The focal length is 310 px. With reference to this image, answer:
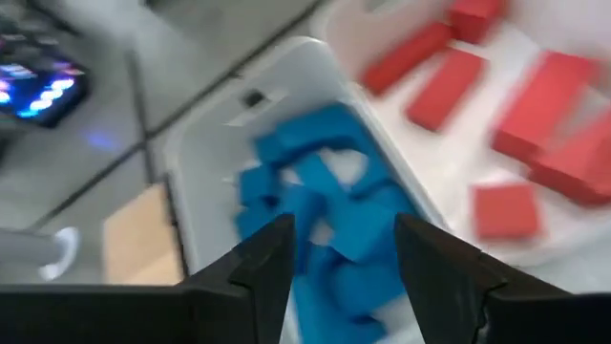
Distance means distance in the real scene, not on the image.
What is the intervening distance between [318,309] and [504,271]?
6.06 inches

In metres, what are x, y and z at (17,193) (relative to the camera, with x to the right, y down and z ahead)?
(-2.194, 0.138, 2.309)

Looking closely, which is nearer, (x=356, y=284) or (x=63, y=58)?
(x=356, y=284)

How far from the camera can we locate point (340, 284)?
197mm

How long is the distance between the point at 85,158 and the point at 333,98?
2.359 m

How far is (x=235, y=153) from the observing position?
275 mm

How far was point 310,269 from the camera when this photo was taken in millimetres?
209

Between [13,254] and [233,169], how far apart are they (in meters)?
2.078

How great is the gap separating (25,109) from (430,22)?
3084 millimetres

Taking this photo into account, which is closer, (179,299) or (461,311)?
(179,299)

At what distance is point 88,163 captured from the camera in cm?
202.6

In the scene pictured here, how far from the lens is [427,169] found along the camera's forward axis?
227mm

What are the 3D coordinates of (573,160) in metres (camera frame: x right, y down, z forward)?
(0.143, -0.008, 0.165)

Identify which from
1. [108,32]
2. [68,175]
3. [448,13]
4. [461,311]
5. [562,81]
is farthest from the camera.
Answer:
[108,32]

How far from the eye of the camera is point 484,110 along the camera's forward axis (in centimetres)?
22.3

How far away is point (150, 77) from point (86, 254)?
1.156 meters

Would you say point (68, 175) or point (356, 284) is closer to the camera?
point (356, 284)

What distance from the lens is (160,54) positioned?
2.080 m

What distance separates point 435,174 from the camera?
22.3 centimetres

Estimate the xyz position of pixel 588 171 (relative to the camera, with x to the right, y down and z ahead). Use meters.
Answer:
(0.147, -0.002, 0.160)

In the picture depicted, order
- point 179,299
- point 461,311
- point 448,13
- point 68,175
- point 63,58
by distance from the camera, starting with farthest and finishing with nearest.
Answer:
point 63,58 → point 68,175 → point 448,13 → point 461,311 → point 179,299

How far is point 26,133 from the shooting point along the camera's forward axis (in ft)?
8.623

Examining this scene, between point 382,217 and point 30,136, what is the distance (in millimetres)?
3379
